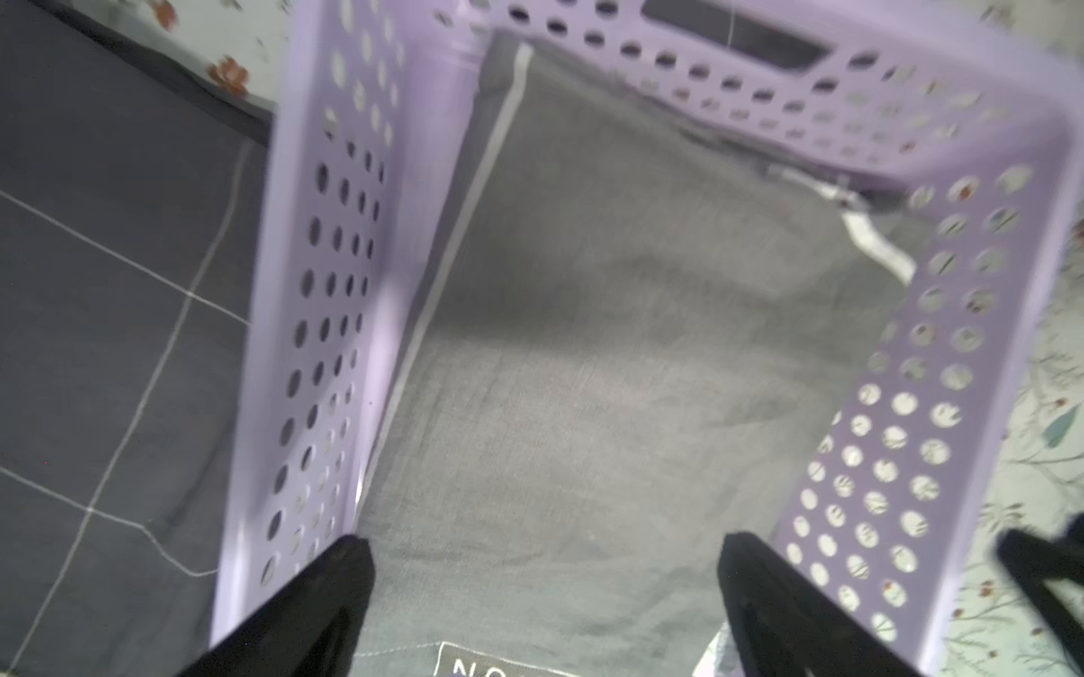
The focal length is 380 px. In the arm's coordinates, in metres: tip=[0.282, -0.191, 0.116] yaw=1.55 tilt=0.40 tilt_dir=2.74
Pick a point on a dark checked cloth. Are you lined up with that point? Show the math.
Dark checked cloth: at (117, 294)
Spot straight below the gripper: (515, 448)
Error right in the image ≈ -0.165 m
Error up in the image ≈ 0.062 m
Image right, in the arm's axes = (cos(yaw), sin(yaw)) = (cos(1.55), sin(1.55)) = (0.021, 1.000)
Image up, in the arm's axes = (-sin(yaw), cos(yaw)) = (-1.000, 0.021)
Move = error right × image right + error up × image up = -0.165 × (0.021, 1.000) + 0.062 × (-1.000, 0.021) = (-0.065, -0.164) m
Goal = tip + move = (0.282, -0.191) + (-0.065, -0.164) = (0.217, -0.355) m
Distance to move = √((-0.065)² + (-0.164)²) = 0.176 m
Lined up (within 0.02 m)? 0.176 ≥ 0.02, so no
